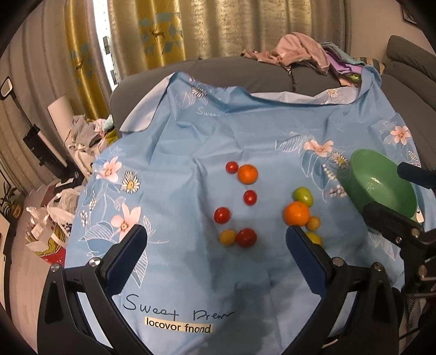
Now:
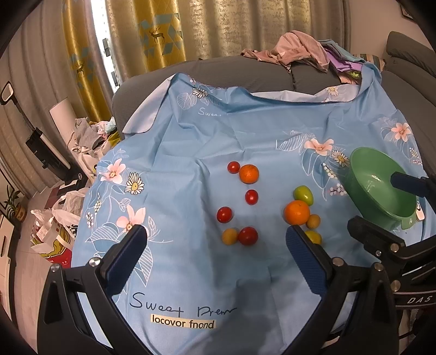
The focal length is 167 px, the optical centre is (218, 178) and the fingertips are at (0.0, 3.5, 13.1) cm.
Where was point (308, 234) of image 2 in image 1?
[308, 235]
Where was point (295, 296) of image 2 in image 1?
[294, 299]
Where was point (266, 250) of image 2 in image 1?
[265, 251]
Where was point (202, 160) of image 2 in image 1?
[200, 160]
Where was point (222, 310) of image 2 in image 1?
[219, 314]
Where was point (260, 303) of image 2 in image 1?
[258, 307]
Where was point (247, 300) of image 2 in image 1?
[245, 304]
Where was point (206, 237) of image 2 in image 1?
[203, 238]
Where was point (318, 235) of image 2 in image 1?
[318, 237]
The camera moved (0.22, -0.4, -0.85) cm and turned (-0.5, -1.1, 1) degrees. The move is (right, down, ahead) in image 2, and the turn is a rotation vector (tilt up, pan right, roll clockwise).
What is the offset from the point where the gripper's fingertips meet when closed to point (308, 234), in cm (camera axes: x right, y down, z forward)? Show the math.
Same point in image 1: (308, 235)
Lens distortion: too large to triangulate
Depth by eye ≈ 22.2 cm
Right of the camera ≈ 14.0 cm
Down from the camera ≈ 8.6 cm
From the fingertips = (right, down, depth) - fingertips = (14.0, 8.6, 22.2) - (0.0, 3.5, 13.1) = (14.0, 5.1, 9.1) cm
Between the fingers? no
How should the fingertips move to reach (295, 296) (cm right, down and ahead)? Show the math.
Same point in image 1: (294, 299)
Lens distortion: too large to triangulate
Depth by eye ≈ 16.9 cm
Right of the camera ≈ 10.5 cm
Down from the camera ≈ 16.2 cm
From the fingertips = (right, down, depth) - fingertips = (10.5, 16.2, 16.9) - (0.0, 3.5, 13.1) = (10.5, 12.7, 3.8) cm
Between the fingers? no
